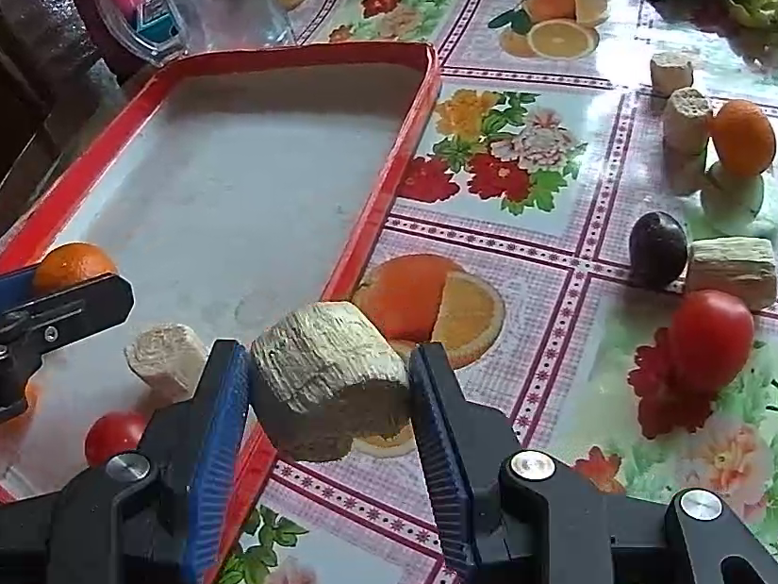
Input: If every pixel's x were replaced by width minus x, which side would the dark plum land on, left or right?
(A) left (B) right
Output: A
Input: From the camera's viewpoint, would 'go left of the beige ridged chunk' be a good hint for finding the dark plum?
(A) yes (B) no
Output: B
Input: A pointer held at the tomato at x=712, y=332 should indicate the beige ridged chunk. Which way in the image does it aim horizontally, right or left?
(A) left (B) right
Output: A
Input: If you read the image row by row starting at the top edge, which of the dark plum or the beige ridged chunk comes up first?
(A) the dark plum (B) the beige ridged chunk
Output: A
Input: Does the dark plum miss out on being the less distant of it and the beige ridged chunk from the lens?
(A) yes (B) no
Output: A
Input: If arms enter from the left and right edges of the photo and the nearer arm always does the grasp, should the left arm take the tomato at x=712, y=332?
(A) yes (B) no
Output: B
